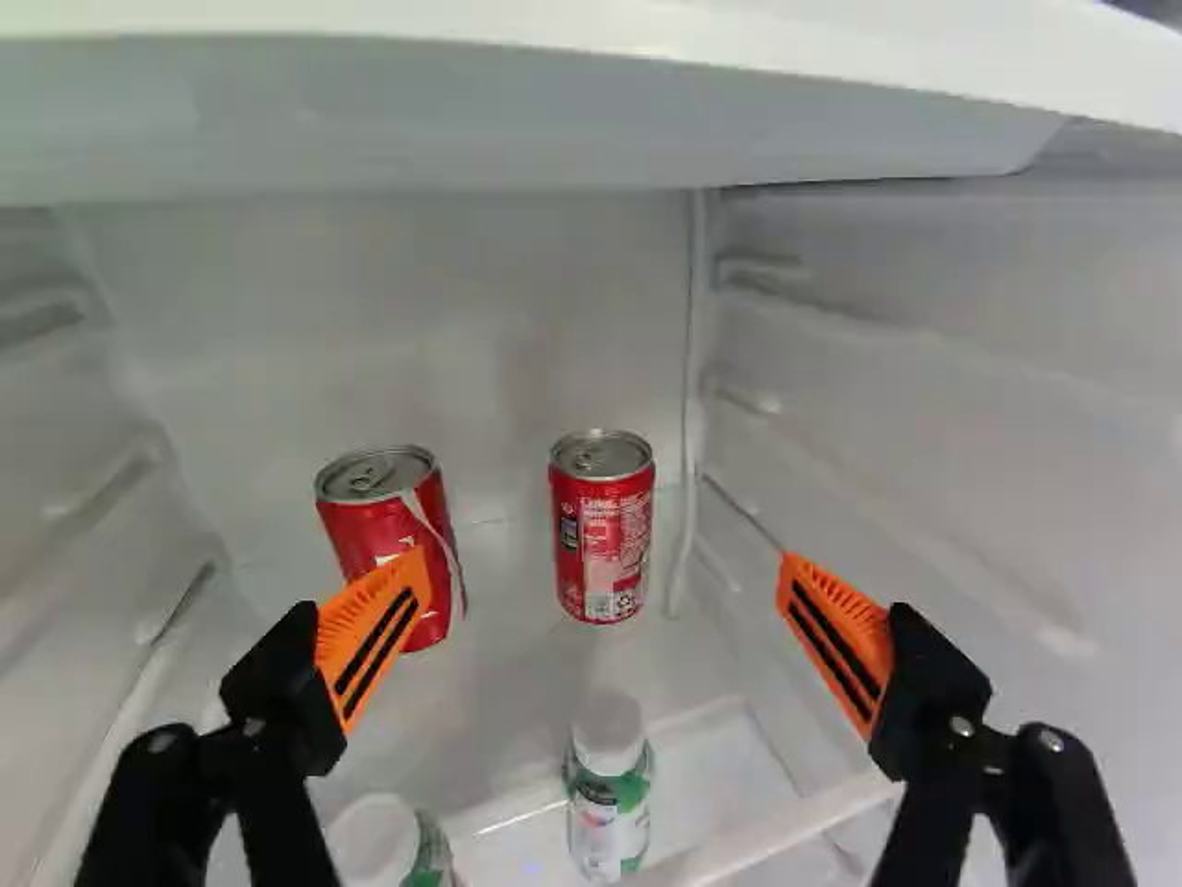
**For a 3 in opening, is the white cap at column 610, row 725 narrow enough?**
yes

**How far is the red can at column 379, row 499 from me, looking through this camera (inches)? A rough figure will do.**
8

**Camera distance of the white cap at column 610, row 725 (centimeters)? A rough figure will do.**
25

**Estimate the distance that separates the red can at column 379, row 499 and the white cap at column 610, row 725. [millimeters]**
176

